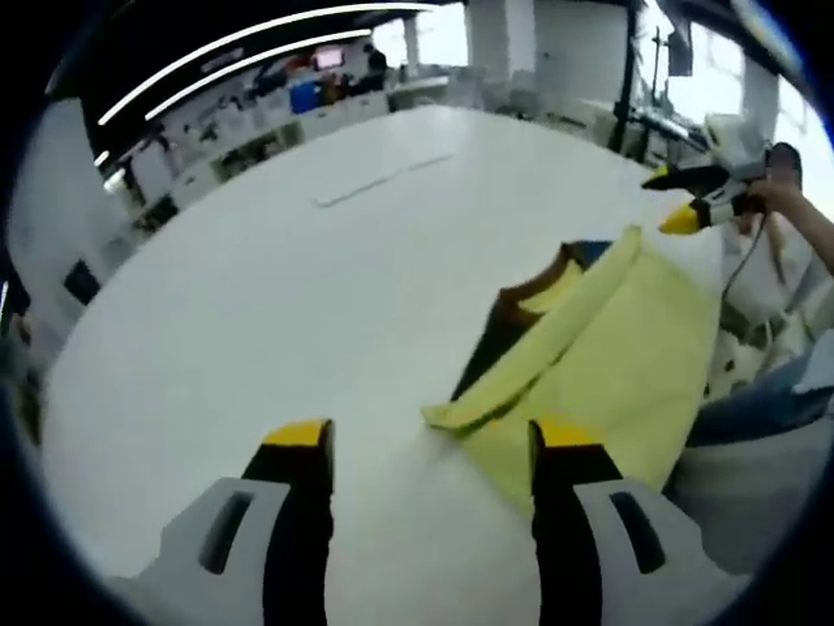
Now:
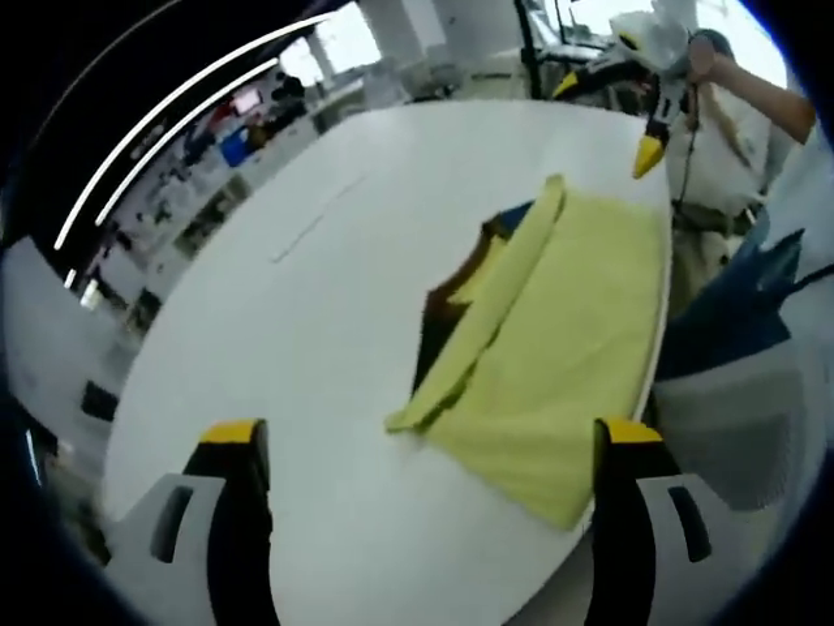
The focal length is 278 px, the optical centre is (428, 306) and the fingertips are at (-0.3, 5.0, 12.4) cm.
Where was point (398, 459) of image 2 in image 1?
[426, 459]
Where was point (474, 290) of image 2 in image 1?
[547, 304]
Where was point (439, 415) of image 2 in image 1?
[486, 423]
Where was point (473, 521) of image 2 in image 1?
[490, 549]
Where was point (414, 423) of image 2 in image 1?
[461, 424]
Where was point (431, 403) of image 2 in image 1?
[484, 408]
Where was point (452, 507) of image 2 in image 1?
[471, 530]
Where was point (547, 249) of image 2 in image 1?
[619, 291]
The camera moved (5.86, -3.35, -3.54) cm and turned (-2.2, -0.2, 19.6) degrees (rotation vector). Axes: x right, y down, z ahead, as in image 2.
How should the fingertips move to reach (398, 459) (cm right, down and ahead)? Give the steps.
Same point in image 1: (426, 459)
Lens distortion: too large to triangulate
Estimated depth: about 21.4 cm
Right of the camera: about -2.6 cm
Down from the camera: about 13.3 cm
Offset = (right, down, depth) - fingertips = (-2.6, 13.3, 21.4) - (-0.3, 5.0, 12.4) = (-2.3, 8.3, 9.0) cm
Would the fingertips close on that exact spot? no
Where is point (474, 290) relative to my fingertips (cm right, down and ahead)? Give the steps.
Same point in image 1: (547, 304)
Lens distortion: too large to triangulate
Estimated depth: about 28.7 cm
Right of the camera: about 4.9 cm
Down from the camera: about -1.7 cm
Offset = (right, down, depth) - fingertips = (4.9, -1.7, 28.7) - (-0.3, 5.0, 12.4) = (5.2, -6.7, 16.3) cm
Would the fingertips close on that exact spot? no
